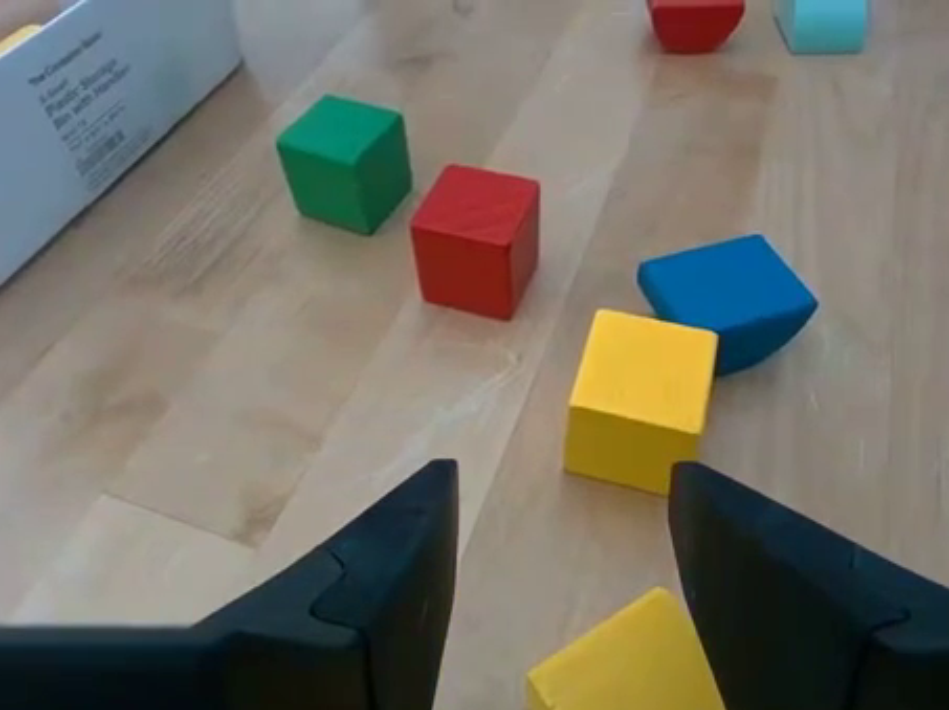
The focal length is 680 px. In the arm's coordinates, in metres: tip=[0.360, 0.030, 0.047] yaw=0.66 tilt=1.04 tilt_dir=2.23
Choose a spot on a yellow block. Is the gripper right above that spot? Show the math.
Yellow block: at (631, 675)
Spot straight below the gripper: (545, 622)
Offset right in the image ~ 0.012 m
Offset up in the image ~ -0.021 m
Image right, in the arm's axes = (cos(yaw), sin(yaw)) = (cos(0.66), sin(0.66)) = (0.790, 0.613)
Image up, in the arm's axes = (-sin(yaw), cos(yaw)) = (-0.613, 0.790)
Move = offset right * image right + offset up * image up = 0.012 * (0.790, 0.613) + (-0.021) * (-0.613, 0.790) = (0.022, -0.009) m
Target = tip + move = (0.360, 0.030) + (0.022, -0.009) = (0.382, 0.021) m
Length of the move = sqrt(0.022**2 + (-0.009)**2) = 0.024 m
Lined up (within 0.02 m)? 0.024 >= 0.02, so no
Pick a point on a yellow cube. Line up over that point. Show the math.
Yellow cube: at (642, 398)
Spot straight below the gripper: (545, 622)
Offset right in the image ~ 0.022 m
Offset up in the image ~ 0.038 m
Image right, in the arm's axes = (cos(yaw), sin(yaw)) = (cos(0.66), sin(0.66)) = (0.790, 0.613)
Image up, in the arm's axes = (-sin(yaw), cos(yaw)) = (-0.613, 0.790)
Move = offset right * image right + offset up * image up = 0.022 * (0.790, 0.613) + 0.038 * (-0.613, 0.790) = (-0.006, 0.044) m
Target = tip + move = (0.360, 0.030) + (-0.006, 0.044) = (0.354, 0.074) m
Length of the move = sqrt((-0.006)**2 + 0.044**2) = 0.044 m
Lined up before moving (within 0.02 m)? 0.044 >= 0.02, so no
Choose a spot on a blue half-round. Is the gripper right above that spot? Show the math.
Blue half-round: at (730, 300)
Spot straight below the gripper: (545, 622)
Offset right in the image ~ 0.050 m
Offset up in the image ~ 0.074 m
Image right, in the arm's axes = (cos(yaw), sin(yaw)) = (cos(0.66), sin(0.66)) = (0.790, 0.613)
Image up, in the arm's axes = (-sin(yaw), cos(yaw)) = (-0.613, 0.790)
Move = offset right * image right + offset up * image up = 0.050 * (0.790, 0.613) + 0.074 * (-0.613, 0.790) = (-0.006, 0.089) m
Target = tip + move = (0.360, 0.030) + (-0.006, 0.089) = (0.354, 0.119) m
Length of the move = sqrt((-0.006)**2 + 0.089**2) = 0.089 m
Lined up (within 0.02 m)? 0.089 >= 0.02, so no
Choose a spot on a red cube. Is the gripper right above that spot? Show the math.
Red cube: at (476, 237)
Spot straight below the gripper: (545, 622)
Offset right in the image ~ -0.016 m
Offset up in the image ~ 0.090 m
Image right, in the arm's axes = (cos(yaw), sin(yaw)) = (cos(0.66), sin(0.66)) = (0.790, 0.613)
Image up, in the arm's axes = (-sin(yaw), cos(yaw)) = (-0.613, 0.790)
Move = offset right * image right + offset up * image up = -0.016 * (0.790, 0.613) + 0.090 * (-0.613, 0.790) = (-0.068, 0.061) m
Target = tip + move = (0.360, 0.030) + (-0.068, 0.061) = (0.292, 0.091) m
Length of the move = sqrt((-0.068)**2 + 0.061**2) = 0.091 m
Lined up (within 0.02 m)? 0.091 >= 0.02, so no
